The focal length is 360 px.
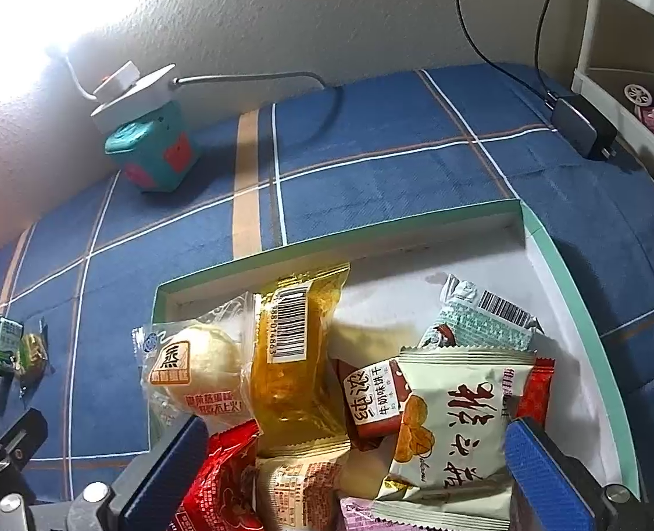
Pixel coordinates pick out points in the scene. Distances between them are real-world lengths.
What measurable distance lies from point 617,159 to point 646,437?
292mm

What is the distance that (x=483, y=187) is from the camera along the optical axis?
0.949 feet

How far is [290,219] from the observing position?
0.305 metres

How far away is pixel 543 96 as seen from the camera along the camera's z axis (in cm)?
33.4

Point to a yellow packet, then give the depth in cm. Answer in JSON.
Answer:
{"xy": [295, 362], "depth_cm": 18.7}

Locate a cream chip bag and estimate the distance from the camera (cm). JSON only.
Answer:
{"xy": [455, 437], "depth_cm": 13.3}

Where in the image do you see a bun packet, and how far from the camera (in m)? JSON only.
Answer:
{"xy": [196, 368], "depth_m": 0.183}

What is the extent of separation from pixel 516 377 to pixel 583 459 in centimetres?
10.4

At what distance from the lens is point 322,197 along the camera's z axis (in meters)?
0.313

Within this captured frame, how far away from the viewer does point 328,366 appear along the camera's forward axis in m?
0.205

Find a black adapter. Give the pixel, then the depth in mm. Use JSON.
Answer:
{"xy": [583, 126], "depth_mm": 278}

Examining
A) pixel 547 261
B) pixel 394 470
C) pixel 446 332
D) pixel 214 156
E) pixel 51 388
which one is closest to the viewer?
pixel 394 470

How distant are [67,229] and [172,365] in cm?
37.4

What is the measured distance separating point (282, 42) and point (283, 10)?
4.3 cm

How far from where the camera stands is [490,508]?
12.0 centimetres

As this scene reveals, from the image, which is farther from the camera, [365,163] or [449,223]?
[365,163]

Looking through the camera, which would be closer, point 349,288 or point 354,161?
point 349,288

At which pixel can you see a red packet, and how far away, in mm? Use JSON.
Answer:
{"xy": [225, 495], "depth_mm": 143}

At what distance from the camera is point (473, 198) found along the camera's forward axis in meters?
0.284

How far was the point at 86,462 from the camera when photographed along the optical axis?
22.2cm

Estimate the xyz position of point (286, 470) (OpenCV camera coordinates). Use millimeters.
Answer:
(-23, 106, 164)

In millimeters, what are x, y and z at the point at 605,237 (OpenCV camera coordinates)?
(236, -33, 238)
